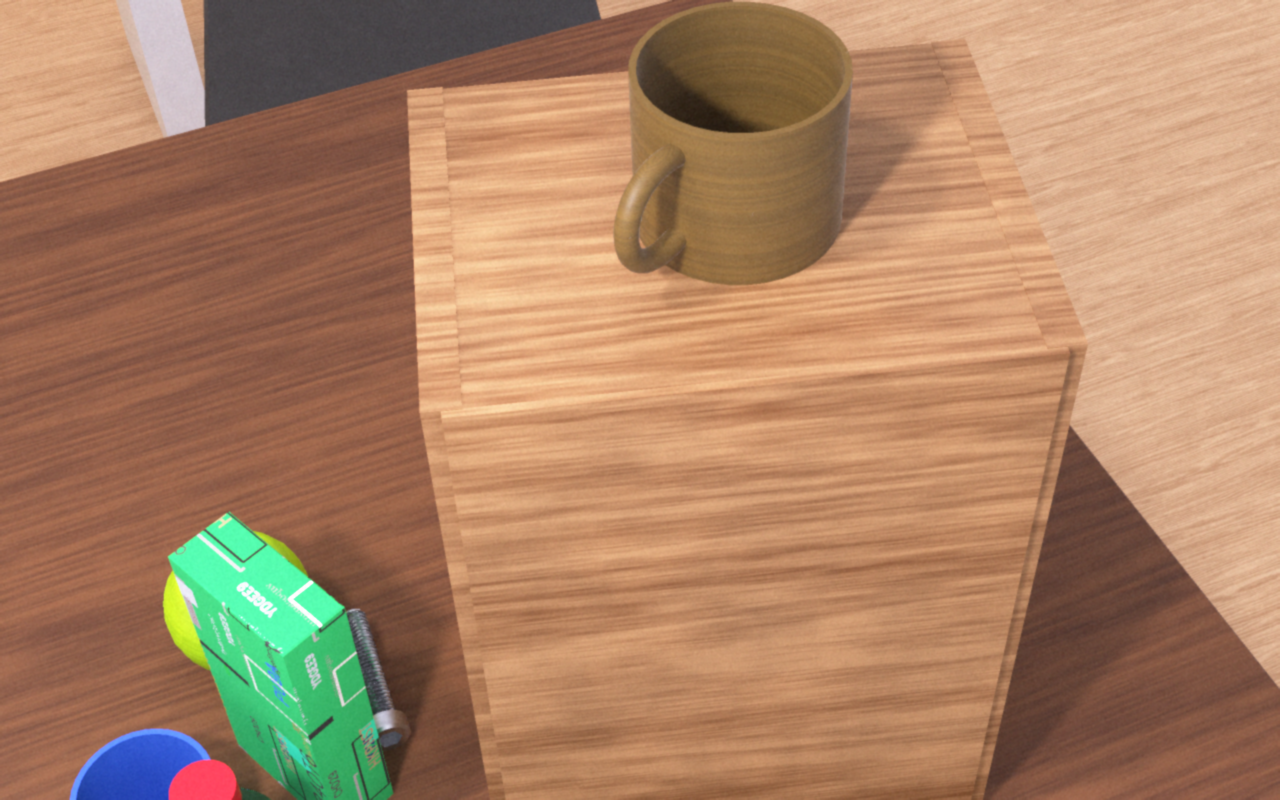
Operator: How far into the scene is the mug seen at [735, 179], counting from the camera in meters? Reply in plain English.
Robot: Maybe 0.666 m.
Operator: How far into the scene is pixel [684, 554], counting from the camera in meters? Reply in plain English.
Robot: Maybe 0.743 m.
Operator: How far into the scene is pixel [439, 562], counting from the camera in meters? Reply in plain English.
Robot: Maybe 1.072 m.
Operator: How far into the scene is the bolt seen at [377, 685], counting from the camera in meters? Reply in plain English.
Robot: Maybe 0.991 m.
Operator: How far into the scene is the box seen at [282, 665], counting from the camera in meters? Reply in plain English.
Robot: Maybe 0.825 m.
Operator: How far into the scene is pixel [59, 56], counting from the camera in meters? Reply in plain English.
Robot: Maybe 2.691 m.
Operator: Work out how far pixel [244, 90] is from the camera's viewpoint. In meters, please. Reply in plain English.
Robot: It's roughly 1.869 m from the lens.
